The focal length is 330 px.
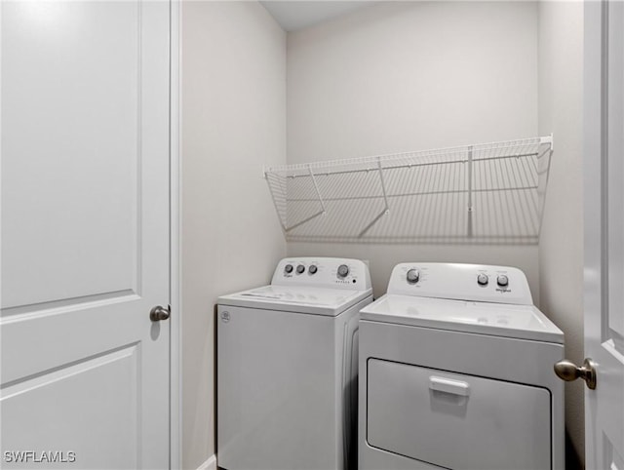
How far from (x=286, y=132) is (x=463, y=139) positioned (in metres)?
1.19

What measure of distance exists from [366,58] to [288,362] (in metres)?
1.90

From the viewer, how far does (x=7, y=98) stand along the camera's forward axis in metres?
0.90

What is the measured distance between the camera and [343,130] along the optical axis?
2.21 metres

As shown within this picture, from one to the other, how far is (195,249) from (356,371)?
0.98m

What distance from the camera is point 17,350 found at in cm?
92

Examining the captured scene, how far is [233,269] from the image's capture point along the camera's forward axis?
5.98 ft

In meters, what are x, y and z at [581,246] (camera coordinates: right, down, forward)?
(0.90, 0.04, 1.10)

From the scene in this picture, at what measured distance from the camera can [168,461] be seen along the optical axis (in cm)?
142

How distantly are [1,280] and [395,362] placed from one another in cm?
130

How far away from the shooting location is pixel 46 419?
3.28 feet

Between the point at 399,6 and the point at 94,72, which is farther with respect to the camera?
the point at 399,6

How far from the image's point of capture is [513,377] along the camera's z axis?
1129mm

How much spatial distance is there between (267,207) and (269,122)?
57 cm

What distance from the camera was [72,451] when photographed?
107 cm

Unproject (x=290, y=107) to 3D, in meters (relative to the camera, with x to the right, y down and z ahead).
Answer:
(-0.16, -0.93, 2.40)

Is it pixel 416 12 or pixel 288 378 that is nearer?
pixel 288 378

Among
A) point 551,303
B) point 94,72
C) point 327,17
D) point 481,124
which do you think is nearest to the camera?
point 94,72

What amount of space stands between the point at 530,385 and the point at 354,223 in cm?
130

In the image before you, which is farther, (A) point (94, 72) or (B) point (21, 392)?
(A) point (94, 72)

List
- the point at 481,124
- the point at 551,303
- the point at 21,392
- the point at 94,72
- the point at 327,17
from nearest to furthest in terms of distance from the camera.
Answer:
the point at 21,392 < the point at 94,72 < the point at 551,303 < the point at 481,124 < the point at 327,17

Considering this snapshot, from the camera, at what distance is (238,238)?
1865 mm

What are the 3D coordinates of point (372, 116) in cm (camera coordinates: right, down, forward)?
(39, -76, 213)
